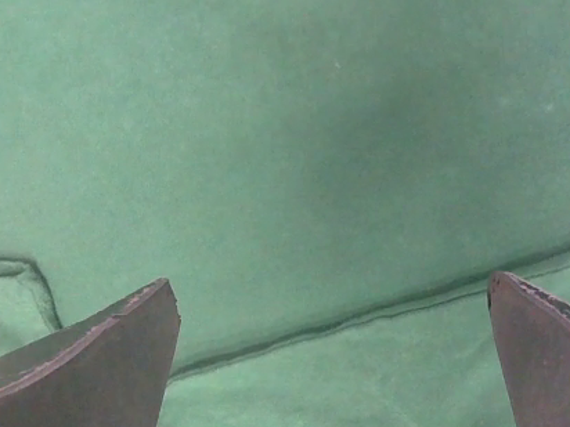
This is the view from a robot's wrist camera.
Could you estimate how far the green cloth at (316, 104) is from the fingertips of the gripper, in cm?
~11 cm
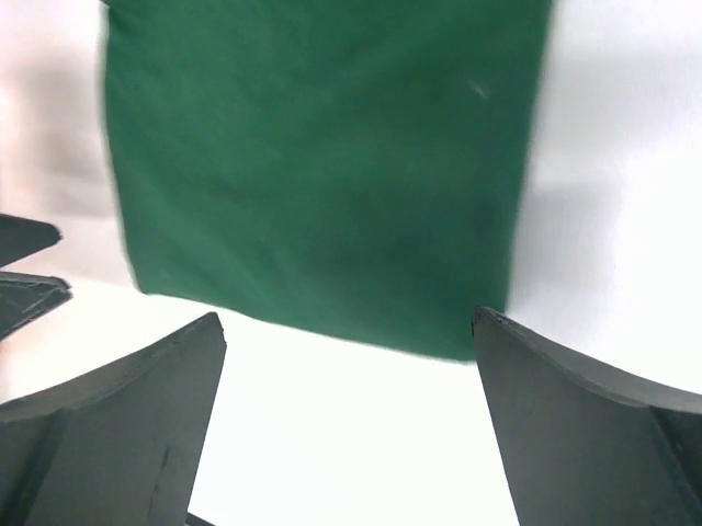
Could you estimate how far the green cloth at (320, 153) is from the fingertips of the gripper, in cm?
~12 cm
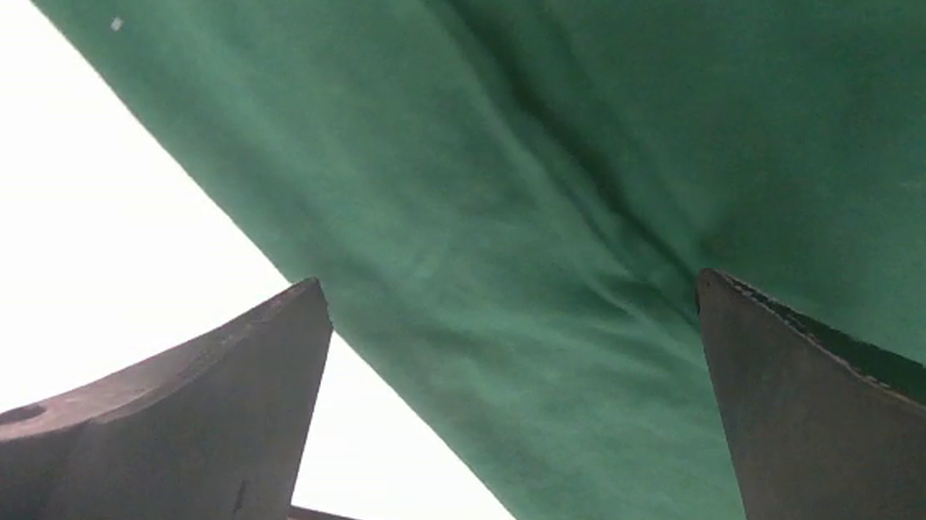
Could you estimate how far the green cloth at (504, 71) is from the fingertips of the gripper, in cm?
~5 cm
